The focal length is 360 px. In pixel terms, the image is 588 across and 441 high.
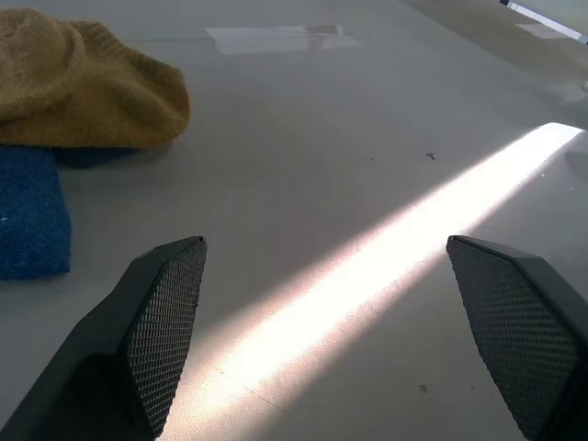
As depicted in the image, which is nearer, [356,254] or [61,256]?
[61,256]

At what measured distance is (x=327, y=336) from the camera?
14.9 cm

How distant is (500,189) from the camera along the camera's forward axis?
25.1cm

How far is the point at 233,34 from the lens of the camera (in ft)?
1.101

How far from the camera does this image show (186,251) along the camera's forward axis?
0.088m

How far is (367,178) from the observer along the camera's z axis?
0.746 ft

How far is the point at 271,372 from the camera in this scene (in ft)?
0.440

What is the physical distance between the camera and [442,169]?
9.95 inches

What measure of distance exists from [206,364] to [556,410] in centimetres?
10.6

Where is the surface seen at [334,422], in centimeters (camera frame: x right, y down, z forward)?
(1.4, 7.1, 12.7)

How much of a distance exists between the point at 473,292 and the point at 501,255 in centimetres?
1.5

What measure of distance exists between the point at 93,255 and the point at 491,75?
45.0 cm

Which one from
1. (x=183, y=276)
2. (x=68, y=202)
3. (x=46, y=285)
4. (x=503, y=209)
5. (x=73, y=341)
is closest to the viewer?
(x=73, y=341)

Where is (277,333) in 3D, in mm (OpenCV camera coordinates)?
(-7, 45, 145)

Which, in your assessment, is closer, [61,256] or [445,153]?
[61,256]

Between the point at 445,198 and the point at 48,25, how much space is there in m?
0.243

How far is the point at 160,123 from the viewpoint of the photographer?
0.195 m

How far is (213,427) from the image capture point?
118 millimetres

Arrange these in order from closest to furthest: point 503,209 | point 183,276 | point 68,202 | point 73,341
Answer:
point 73,341, point 183,276, point 68,202, point 503,209

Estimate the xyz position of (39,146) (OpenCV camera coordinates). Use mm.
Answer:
(-122, -36, 170)

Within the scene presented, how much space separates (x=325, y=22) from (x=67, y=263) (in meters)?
0.389

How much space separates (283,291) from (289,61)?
23.8 centimetres

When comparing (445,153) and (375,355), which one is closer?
(375,355)
